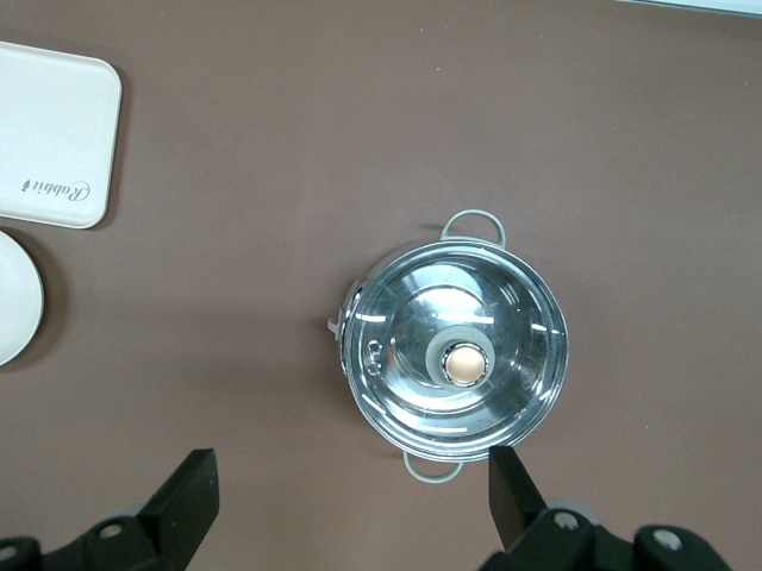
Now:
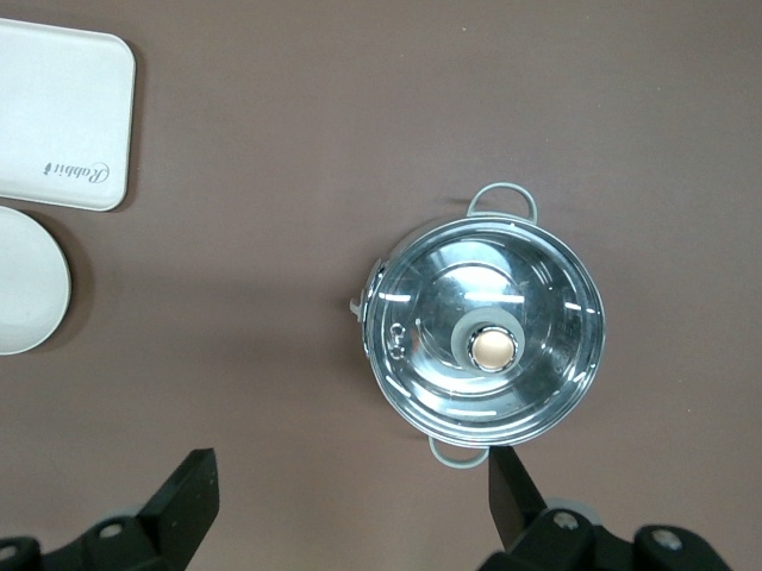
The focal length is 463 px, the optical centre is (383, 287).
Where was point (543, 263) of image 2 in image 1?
[511, 285]
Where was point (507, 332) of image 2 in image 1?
[479, 348]
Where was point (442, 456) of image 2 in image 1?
[416, 471]
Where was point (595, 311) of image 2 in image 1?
[560, 331]
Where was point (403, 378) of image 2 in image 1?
[378, 395]
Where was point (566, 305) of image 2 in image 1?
[532, 325]
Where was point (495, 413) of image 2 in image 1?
[466, 429]
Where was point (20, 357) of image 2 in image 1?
out of view
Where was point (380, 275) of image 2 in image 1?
[357, 295]
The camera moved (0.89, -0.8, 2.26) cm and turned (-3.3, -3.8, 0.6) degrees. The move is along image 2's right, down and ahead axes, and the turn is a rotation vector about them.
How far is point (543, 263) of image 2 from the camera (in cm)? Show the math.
In image 1: (511, 285)
Lens distortion: small
Corrected for the turn = (511, 285) rotated by (3.3, 3.8, -0.6) degrees = (545, 256)
Shift in y = 256 - 263 = -7 px, too small to triangulate
Estimated depth ≈ 47.2 cm
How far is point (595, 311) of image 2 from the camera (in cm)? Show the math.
In image 1: (560, 331)
Lens distortion: small
Corrected for the turn = (560, 331) rotated by (3.3, 3.8, -0.6) degrees = (596, 303)
Shift in y = 303 - 311 = -8 px, too small to triangulate
Estimated depth ≈ 46.4 cm
